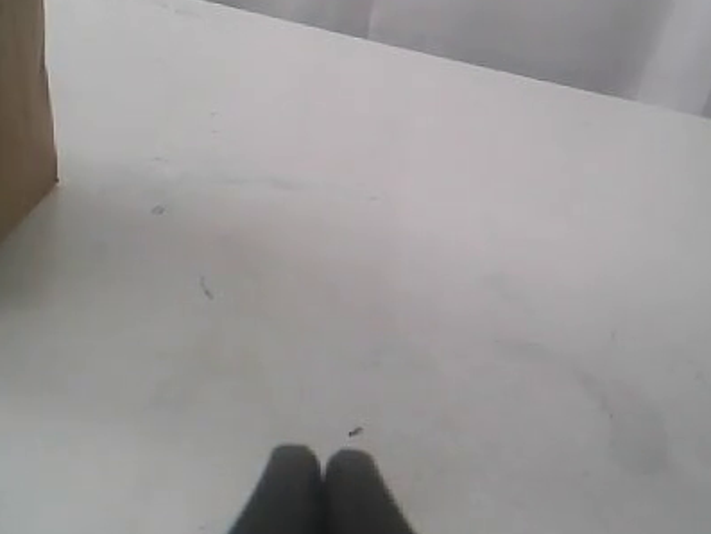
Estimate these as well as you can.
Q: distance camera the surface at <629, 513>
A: 33.8 cm.
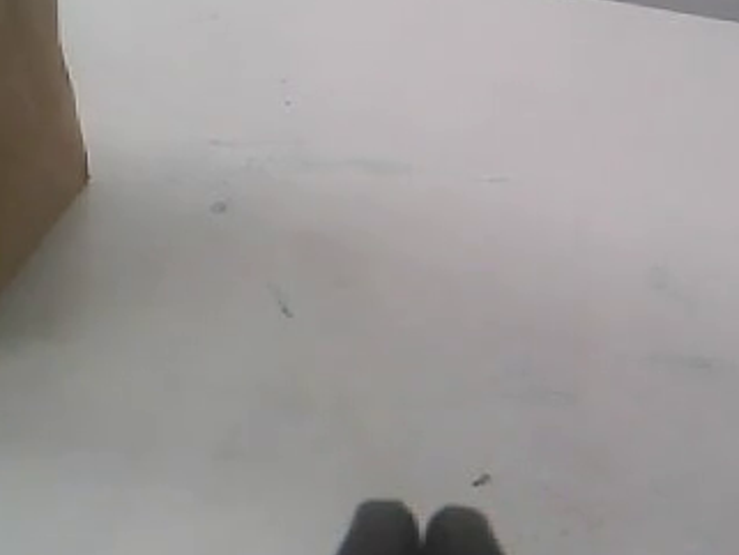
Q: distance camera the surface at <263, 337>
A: 39.0 cm.
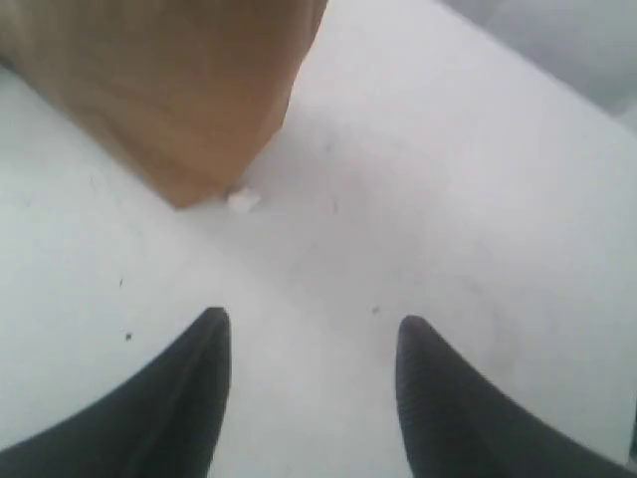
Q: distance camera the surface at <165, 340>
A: 36.1 cm.
